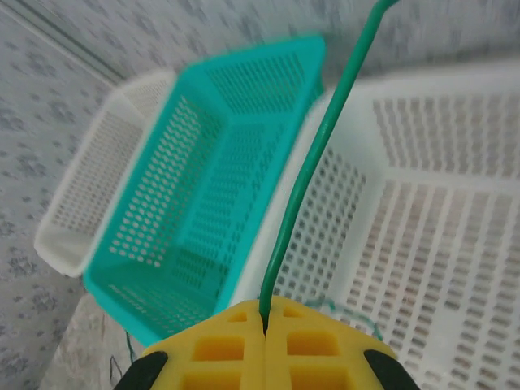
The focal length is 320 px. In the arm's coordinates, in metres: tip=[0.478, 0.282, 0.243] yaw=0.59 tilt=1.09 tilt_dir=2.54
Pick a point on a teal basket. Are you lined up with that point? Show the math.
Teal basket: at (174, 241)
Where the gripper would land, going straight down: (427, 352)
Offset right in the picture ≈ -0.316 m
Offset up in the picture ≈ 0.167 m
Picture right, in the arm's axes = (cos(yaw), sin(yaw)) = (cos(0.59), sin(0.59)) = (0.831, 0.556)
Picture up, in the arm's axes = (-sin(yaw), cos(yaw)) = (-0.556, 0.831)
Move = offset right × picture right + offset up × picture up = -0.316 × (0.831, 0.556) + 0.167 × (-0.556, 0.831) = (-0.355, -0.037) m
Target = tip + move = (0.478, 0.282) + (-0.355, -0.037) = (0.123, 0.245) m
Length of the move = √((-0.355)² + (-0.037)²) = 0.357 m
Lined up (within 0.02 m)? 0.357 ≥ 0.02, so no
